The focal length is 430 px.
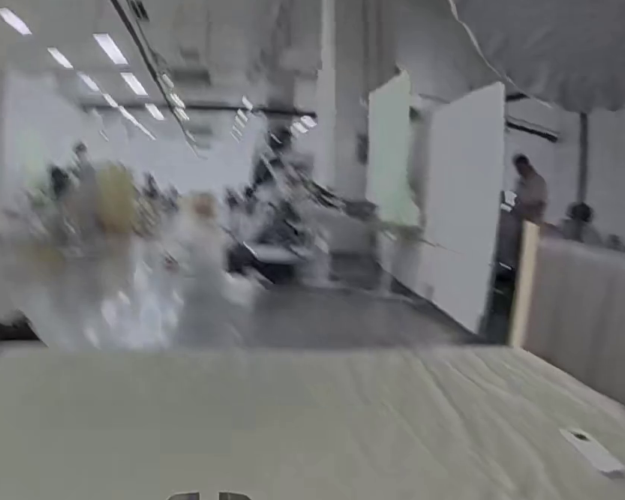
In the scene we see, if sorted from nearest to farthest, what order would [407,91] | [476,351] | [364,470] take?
1. [364,470]
2. [476,351]
3. [407,91]

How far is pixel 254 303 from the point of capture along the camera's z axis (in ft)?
10.873

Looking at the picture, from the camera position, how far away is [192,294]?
364.0 cm

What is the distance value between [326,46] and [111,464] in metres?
6.599

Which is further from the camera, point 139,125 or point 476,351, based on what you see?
point 139,125

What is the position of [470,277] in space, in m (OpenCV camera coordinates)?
(1.183, 0.175, 3.090)

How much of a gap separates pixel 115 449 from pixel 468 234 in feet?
10.050

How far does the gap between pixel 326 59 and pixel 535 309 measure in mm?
5751

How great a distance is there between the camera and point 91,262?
15.396 feet

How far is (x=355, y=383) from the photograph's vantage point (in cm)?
90.5

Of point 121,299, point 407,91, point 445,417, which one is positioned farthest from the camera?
point 407,91

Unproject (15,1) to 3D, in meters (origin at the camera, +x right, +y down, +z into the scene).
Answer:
(-4.710, -4.597, 5.408)

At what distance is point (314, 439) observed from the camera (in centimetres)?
65.6

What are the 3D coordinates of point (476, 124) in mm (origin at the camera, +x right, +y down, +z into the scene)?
(1255, -946, 3055)

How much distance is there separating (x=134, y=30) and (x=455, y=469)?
8.161 meters

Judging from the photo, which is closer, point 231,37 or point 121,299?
point 121,299

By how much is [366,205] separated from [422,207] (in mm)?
549

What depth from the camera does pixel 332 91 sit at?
6.036 m

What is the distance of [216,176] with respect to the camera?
7.343 m

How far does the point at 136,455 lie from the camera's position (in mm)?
537

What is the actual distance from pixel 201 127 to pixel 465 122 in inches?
202.87

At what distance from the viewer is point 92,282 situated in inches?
149.48

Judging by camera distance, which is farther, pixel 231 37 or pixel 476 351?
pixel 231 37
